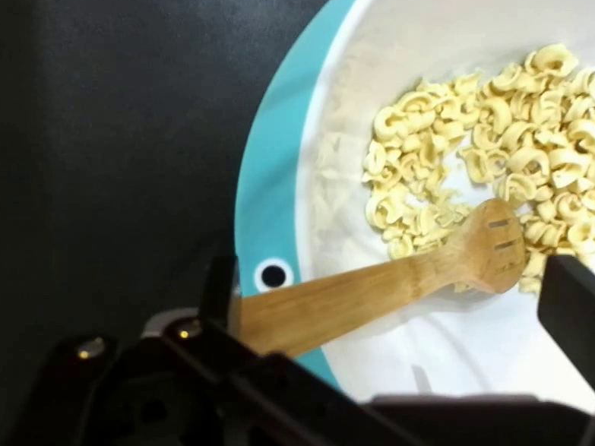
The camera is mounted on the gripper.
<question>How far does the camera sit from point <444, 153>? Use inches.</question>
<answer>The camera is 14.1 inches from point <444, 153>.</answer>
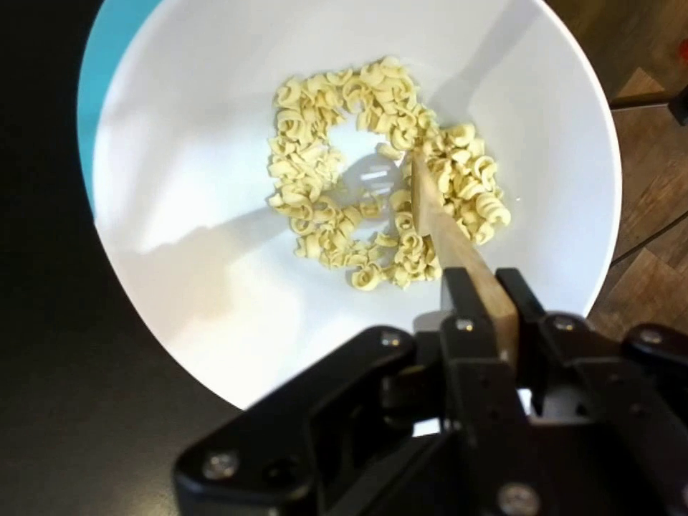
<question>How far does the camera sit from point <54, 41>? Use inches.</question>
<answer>The camera is 16.2 inches from point <54, 41>.</answer>
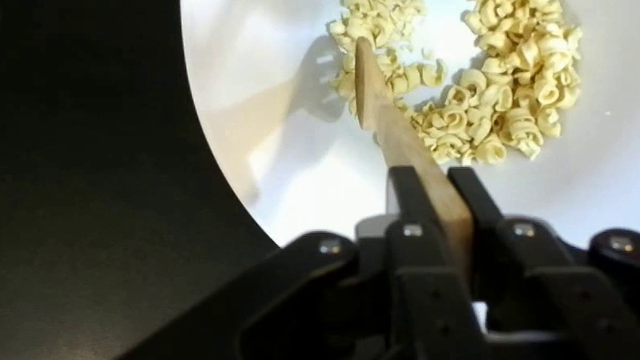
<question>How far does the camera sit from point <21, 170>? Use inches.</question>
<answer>The camera is 18.7 inches from point <21, 170>.</answer>
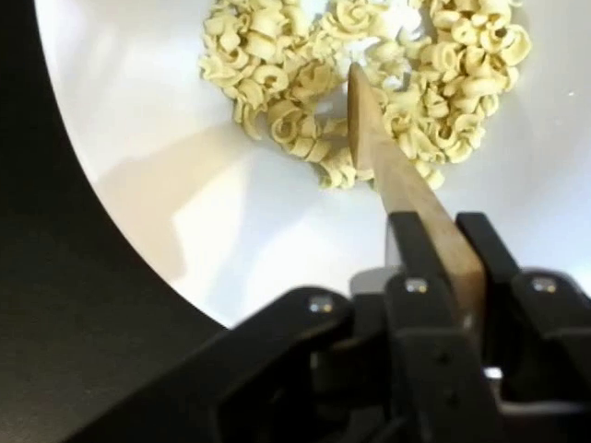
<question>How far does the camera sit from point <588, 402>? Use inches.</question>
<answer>The camera is 3.6 inches from point <588, 402>.</answer>
